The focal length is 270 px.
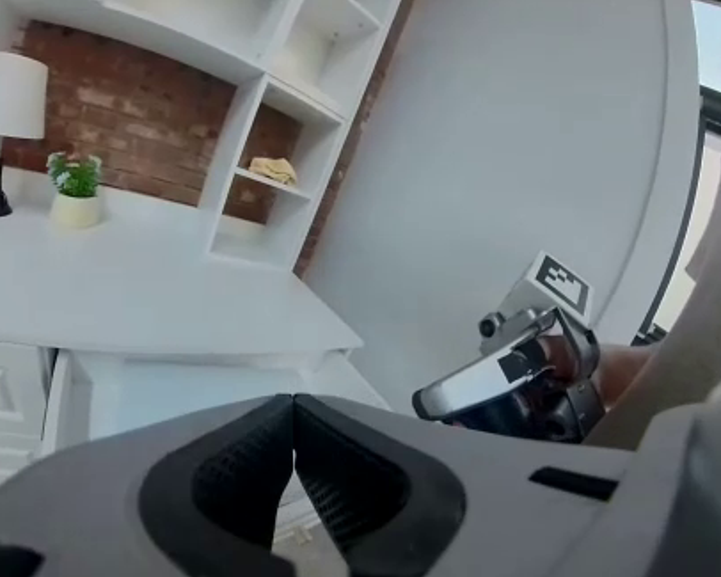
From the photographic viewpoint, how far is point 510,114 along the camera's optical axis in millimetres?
726

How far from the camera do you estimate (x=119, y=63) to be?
0.41 m

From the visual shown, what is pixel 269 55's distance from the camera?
481 millimetres

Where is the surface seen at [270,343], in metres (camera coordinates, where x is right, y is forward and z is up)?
(-0.157, 0.459, -0.102)

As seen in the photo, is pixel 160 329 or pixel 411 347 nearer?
pixel 160 329

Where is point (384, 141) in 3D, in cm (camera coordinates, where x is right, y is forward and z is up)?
(12.2, 103.7, 60.7)

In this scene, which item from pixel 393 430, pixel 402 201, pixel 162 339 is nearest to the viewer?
pixel 393 430

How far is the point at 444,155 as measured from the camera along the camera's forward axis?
0.87 meters

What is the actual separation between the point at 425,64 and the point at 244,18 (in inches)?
28.65

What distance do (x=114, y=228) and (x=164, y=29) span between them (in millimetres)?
514

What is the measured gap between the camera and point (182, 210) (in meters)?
0.70

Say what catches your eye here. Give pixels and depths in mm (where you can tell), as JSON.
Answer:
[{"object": "potted plant", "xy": [77, 176], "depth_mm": 350}, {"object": "lamp", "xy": [2, 107]}]

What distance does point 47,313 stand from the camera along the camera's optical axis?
209mm

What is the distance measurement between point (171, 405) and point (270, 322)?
25.5cm

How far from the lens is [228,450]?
0.202 feet

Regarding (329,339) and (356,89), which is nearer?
(329,339)

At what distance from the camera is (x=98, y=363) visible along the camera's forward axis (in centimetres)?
27.7

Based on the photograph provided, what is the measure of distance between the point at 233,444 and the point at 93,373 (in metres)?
0.44
